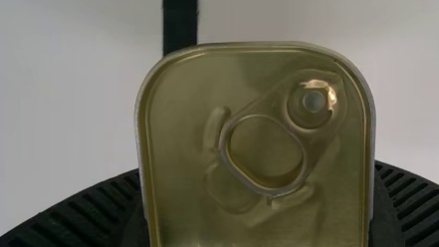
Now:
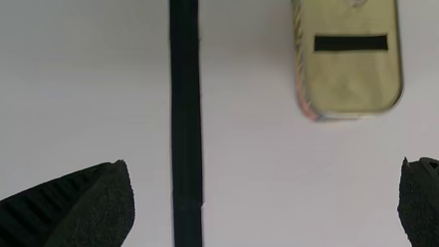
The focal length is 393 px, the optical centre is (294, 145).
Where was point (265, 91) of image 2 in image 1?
hidden
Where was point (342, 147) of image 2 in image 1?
hidden
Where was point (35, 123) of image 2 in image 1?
[14, 101]
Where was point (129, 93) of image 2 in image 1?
[117, 74]
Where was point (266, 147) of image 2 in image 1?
hidden
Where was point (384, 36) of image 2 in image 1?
moved
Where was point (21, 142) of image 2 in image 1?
[0, 122]
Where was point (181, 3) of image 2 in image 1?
out of view
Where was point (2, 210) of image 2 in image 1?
on the gripper
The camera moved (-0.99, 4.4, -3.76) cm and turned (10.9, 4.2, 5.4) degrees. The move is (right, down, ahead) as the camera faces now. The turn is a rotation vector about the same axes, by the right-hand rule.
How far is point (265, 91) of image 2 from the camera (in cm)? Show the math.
Match in image 1: hidden, so can't triangulate
Depth by eye ≈ 25.5 cm
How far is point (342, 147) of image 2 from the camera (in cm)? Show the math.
Match in image 1: hidden, so can't triangulate
Depth by eye ≈ 25.9 cm
